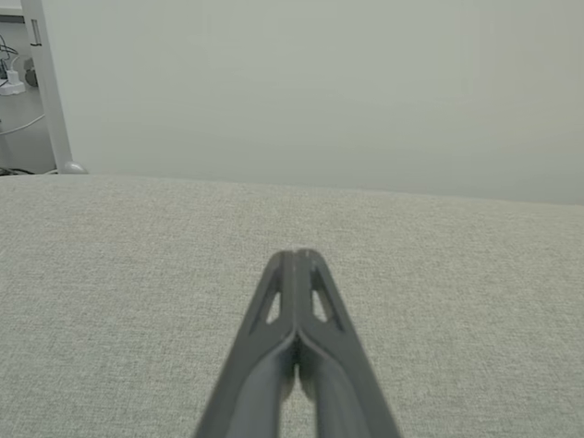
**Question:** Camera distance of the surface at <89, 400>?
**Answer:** Approximately 22.9 cm

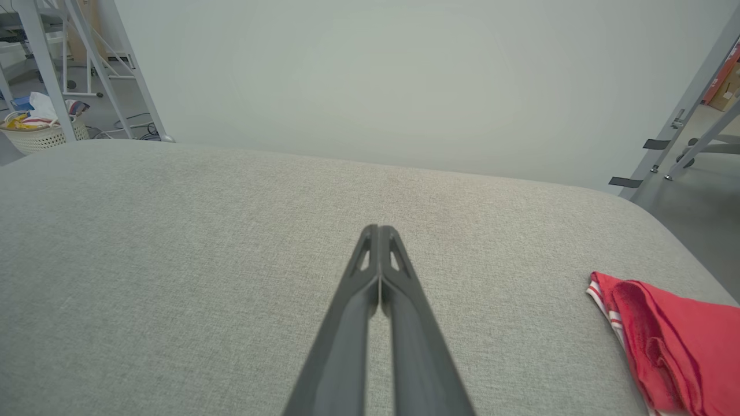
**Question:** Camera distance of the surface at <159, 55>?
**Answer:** Approximately 65.4 cm

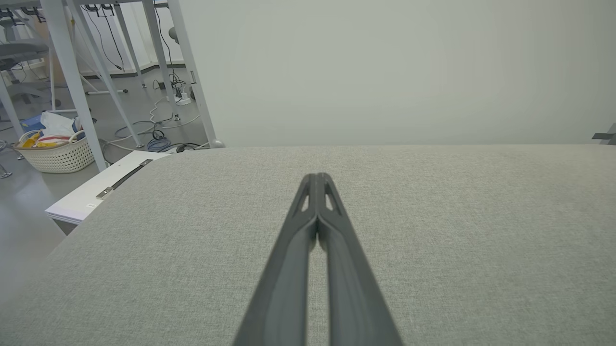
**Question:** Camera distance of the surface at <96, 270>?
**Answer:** Approximately 25.5 cm

